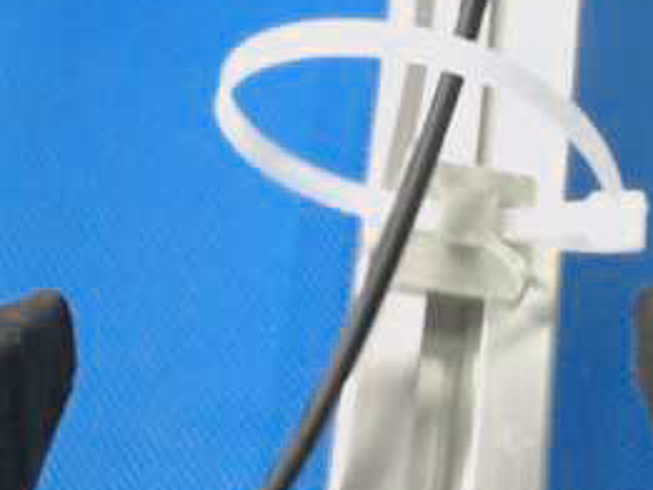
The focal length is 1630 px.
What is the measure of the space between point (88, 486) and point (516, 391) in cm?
6.7

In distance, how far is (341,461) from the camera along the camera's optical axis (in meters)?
0.22

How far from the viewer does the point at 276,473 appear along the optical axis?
243 mm

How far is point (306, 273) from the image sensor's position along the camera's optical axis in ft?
0.86

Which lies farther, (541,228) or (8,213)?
(8,213)

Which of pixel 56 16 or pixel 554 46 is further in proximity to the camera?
pixel 56 16

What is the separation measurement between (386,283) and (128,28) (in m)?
0.10

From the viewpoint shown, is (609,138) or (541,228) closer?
(541,228)

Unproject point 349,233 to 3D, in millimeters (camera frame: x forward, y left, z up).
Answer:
(264, -4, 2)

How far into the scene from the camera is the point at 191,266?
26.1 cm

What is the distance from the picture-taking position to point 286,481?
24.3 centimetres

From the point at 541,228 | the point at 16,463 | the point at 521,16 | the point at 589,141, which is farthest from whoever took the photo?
the point at 521,16

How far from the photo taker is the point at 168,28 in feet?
0.92

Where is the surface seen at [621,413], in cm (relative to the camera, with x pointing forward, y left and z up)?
(25.0, -4.6, -2.6)

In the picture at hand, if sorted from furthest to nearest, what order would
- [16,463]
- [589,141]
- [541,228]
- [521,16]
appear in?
1. [521,16]
2. [541,228]
3. [589,141]
4. [16,463]

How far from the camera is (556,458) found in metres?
0.25

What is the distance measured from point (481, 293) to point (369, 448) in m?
0.03

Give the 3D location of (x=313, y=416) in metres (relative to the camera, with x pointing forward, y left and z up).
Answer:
(0.238, 0.002, -0.025)

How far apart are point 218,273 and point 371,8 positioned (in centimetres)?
5.7

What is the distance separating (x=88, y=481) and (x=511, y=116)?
84 millimetres

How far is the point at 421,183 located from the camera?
0.677 ft

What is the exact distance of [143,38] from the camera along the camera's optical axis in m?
0.28

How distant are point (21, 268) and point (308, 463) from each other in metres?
0.06
